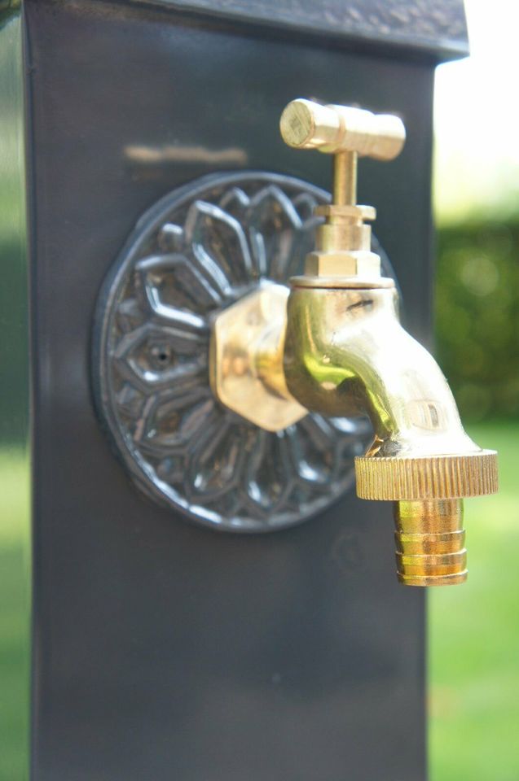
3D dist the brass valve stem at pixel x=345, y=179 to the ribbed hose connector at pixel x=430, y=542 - 95 mm
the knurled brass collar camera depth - 373 mm
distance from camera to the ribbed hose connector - 383 mm
